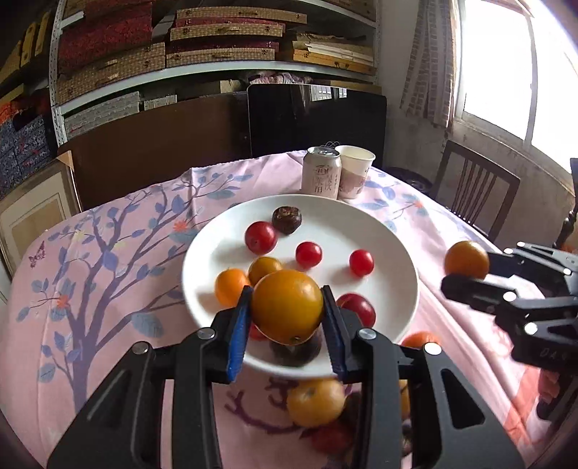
- What gripper opening do I need for the small red tomato at (259, 235)? Measure in millimeters. A rough figure will do.
- 37 mm
- Give me the range from the camera to the white plate at (336, 225). Measure in millimeters. A rough figure will do.
- 312 mm
- Not the pixel distance, the real one: how far is the white plate at (336, 225) from the drink can at (322, 162)? Measure in millimeters. A rough figure will do.
- 101 mm
- What distance separates the orange at (316, 403) from the camera? Measure in millimeters. A rough figure will do.
- 117 mm
